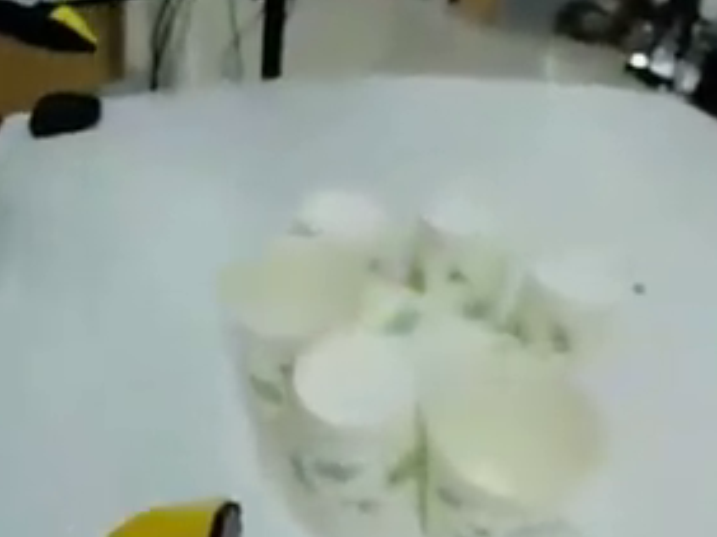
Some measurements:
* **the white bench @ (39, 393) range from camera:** 288 mm
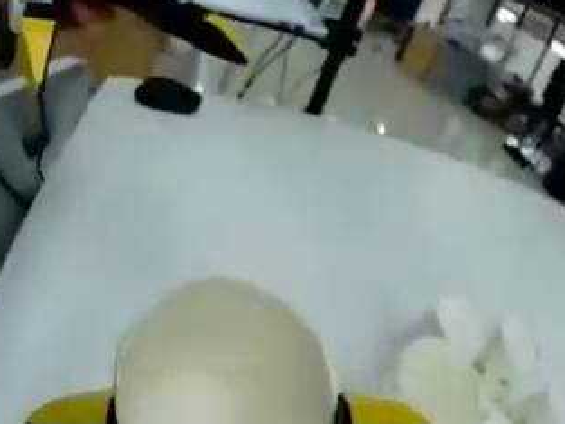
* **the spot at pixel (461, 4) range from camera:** 4569 mm
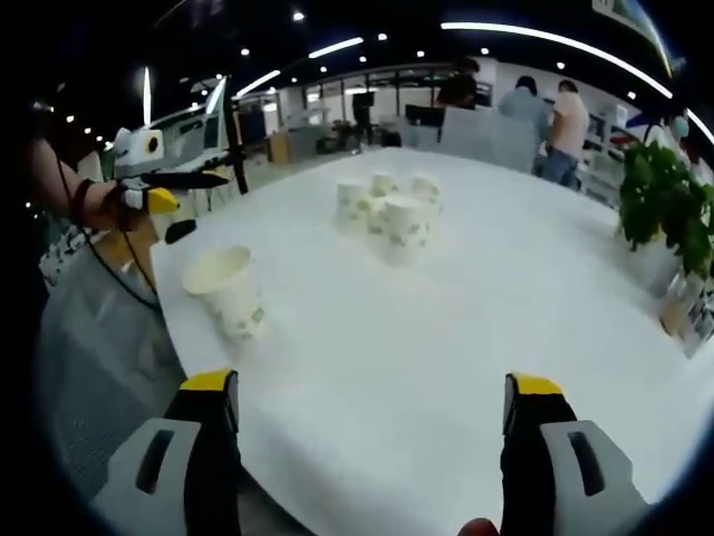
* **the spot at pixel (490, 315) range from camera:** 240 mm
